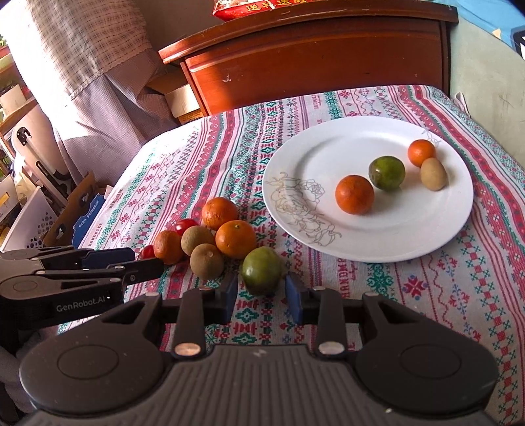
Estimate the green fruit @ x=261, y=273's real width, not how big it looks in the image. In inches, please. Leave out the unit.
1.1
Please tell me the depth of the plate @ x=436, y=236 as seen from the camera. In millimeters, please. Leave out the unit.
137
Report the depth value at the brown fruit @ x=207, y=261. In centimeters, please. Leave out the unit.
17.5
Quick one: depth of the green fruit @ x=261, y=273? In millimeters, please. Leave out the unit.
153
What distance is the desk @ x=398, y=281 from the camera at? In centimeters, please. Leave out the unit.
14.0
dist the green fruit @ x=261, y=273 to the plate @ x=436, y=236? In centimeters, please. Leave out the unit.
12.5
